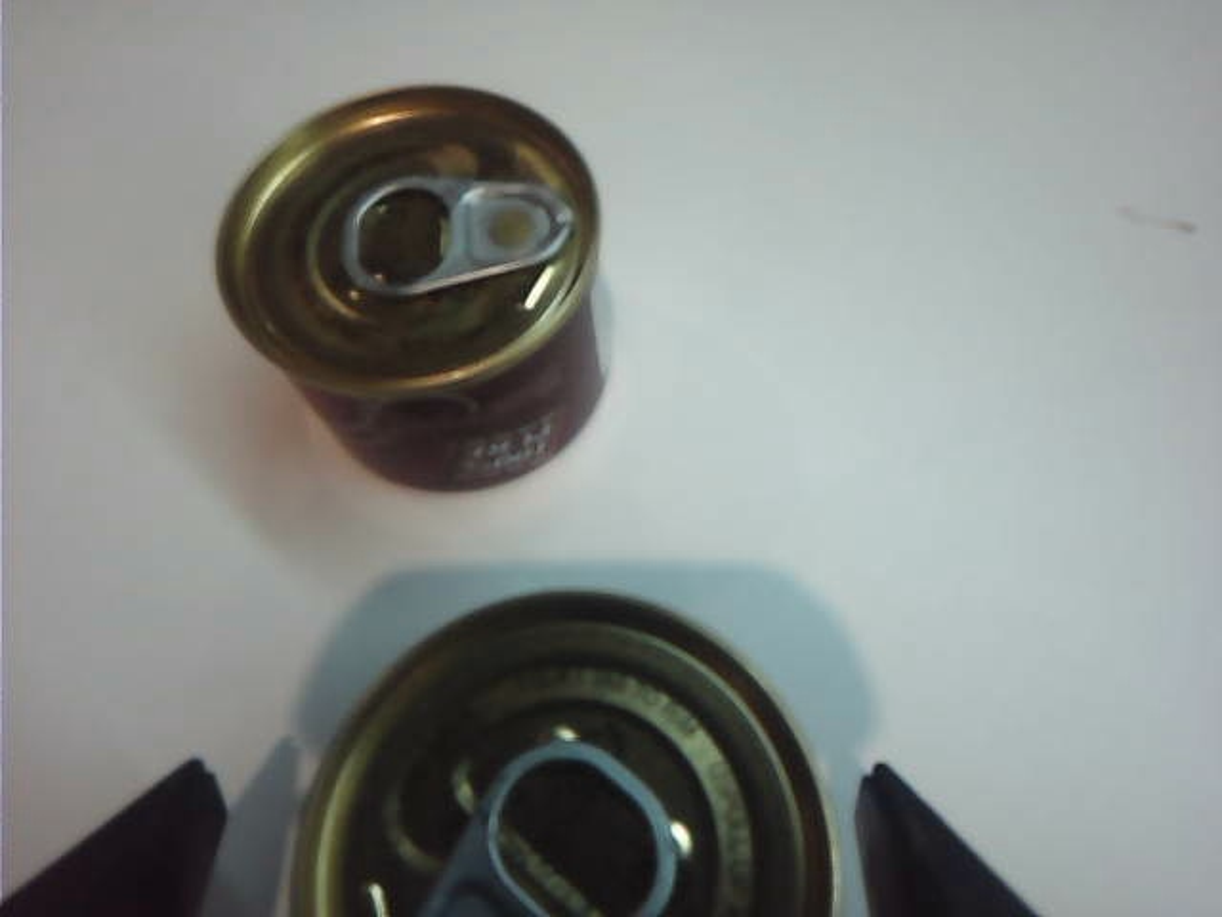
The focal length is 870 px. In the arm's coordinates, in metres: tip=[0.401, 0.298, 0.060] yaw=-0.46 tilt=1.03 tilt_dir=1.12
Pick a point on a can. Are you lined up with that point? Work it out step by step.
Can: at (409, 243)
Spot straight below the gripper: (540, 793)
Offset right in the image ~ -0.023 m
Offset up in the image ~ 0.074 m
Image right, in the arm's axes = (cos(yaw), sin(yaw)) = (cos(-0.46), sin(-0.46)) = (0.896, -0.444)
Image up, in the arm's axes = (-sin(yaw), cos(yaw)) = (0.444, 0.896)
Move = offset right * image right + offset up * image up = -0.023 * (0.896, -0.444) + 0.074 * (0.444, 0.896) = (0.012, 0.077) m
New position = tip + move = (0.401, 0.298) + (0.012, 0.077) = (0.413, 0.375) m
Distance to move = sqrt(0.012**2 + 0.077**2) = 0.078 m
Lined up (within 0.02 m)? 0.078 >= 0.02, so no
